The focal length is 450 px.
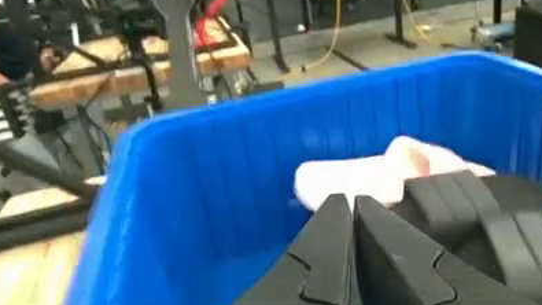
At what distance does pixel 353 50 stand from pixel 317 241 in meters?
4.997

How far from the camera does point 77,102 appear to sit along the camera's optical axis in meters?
1.670

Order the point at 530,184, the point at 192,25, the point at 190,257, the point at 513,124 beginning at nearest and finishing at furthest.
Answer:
the point at 530,184, the point at 513,124, the point at 190,257, the point at 192,25

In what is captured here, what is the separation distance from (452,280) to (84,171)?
6.417 feet

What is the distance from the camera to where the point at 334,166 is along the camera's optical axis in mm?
512

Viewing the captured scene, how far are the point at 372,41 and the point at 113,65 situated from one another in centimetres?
379.1

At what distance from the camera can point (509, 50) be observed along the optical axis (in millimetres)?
3944

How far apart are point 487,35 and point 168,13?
4269 mm

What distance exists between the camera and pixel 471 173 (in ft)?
1.393

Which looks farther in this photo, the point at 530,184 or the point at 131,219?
the point at 530,184

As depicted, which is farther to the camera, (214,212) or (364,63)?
(364,63)

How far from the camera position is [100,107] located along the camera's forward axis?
1.964m

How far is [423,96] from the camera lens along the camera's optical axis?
0.545m

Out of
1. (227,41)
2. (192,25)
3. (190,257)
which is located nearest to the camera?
(190,257)

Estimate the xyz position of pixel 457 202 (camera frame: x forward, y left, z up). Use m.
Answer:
(0.391, -0.169, -0.045)

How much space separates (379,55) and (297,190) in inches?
167.29

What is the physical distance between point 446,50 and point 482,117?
417.9 cm

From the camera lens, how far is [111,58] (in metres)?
1.913

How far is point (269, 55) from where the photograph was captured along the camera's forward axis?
490.5cm

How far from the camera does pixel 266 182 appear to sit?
54.9 cm

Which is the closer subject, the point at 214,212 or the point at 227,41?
the point at 214,212

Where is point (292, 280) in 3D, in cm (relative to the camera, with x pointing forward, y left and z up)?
(6.5, -0.3, -1.8)

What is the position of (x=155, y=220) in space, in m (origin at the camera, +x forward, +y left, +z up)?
(0.450, 0.110, -0.065)
